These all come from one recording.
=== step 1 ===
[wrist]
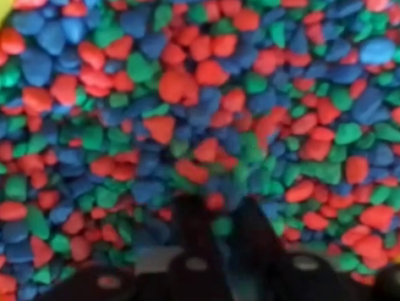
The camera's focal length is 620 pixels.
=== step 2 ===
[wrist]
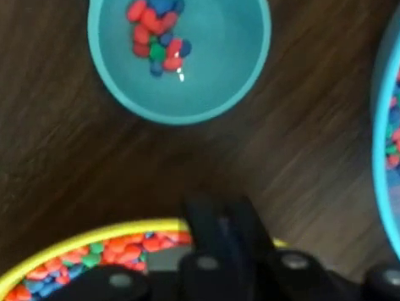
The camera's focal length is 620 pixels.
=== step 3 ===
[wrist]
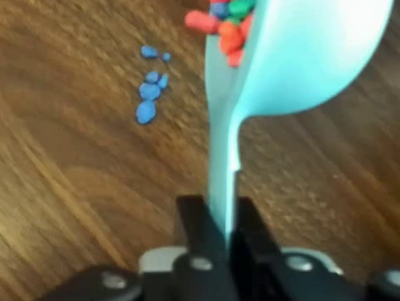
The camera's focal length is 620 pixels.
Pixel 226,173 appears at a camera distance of 15.3 cm.
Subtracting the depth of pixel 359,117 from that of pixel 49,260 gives -3.6 cm.
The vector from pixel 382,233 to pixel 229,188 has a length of 12.4 cm.
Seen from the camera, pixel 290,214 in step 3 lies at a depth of 24.9 cm.
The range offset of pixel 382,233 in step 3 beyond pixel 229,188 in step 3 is 10.4 cm.
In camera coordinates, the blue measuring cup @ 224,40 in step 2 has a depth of 24.1 cm.
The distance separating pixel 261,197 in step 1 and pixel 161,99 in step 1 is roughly 4.5 cm.
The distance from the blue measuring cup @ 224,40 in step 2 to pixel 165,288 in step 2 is 13.4 cm.
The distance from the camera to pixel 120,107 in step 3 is 24.3 cm.
